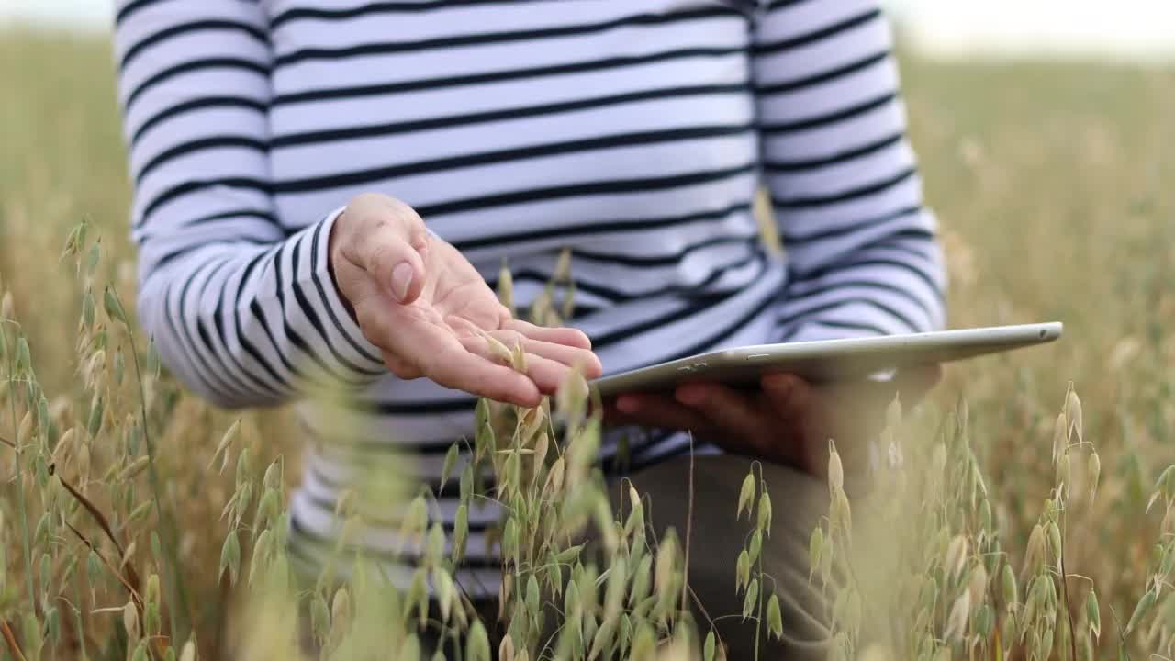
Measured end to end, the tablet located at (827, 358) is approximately 9 inches.
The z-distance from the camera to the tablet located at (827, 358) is 33 inches.
